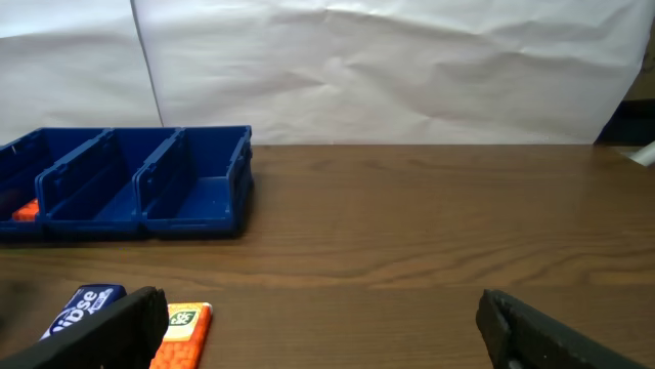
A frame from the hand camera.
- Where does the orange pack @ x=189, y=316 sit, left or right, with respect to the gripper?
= left
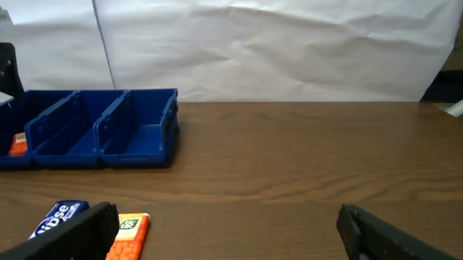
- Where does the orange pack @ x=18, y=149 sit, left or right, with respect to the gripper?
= left
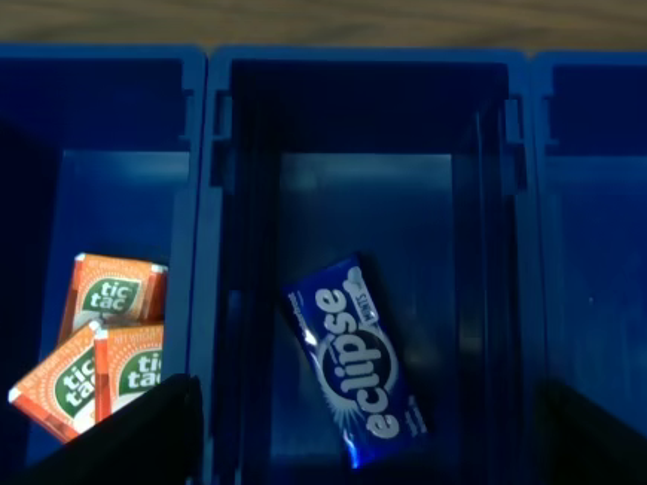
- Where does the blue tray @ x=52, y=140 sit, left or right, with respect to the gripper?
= left
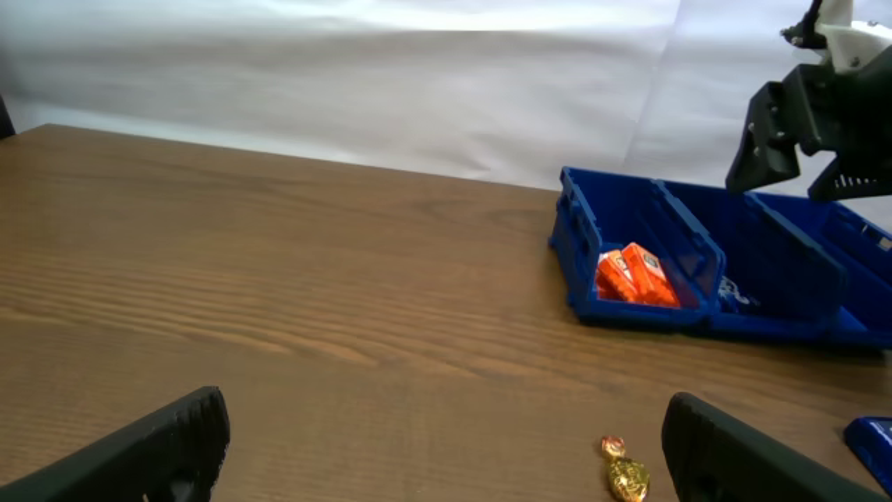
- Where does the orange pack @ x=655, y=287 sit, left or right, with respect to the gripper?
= right
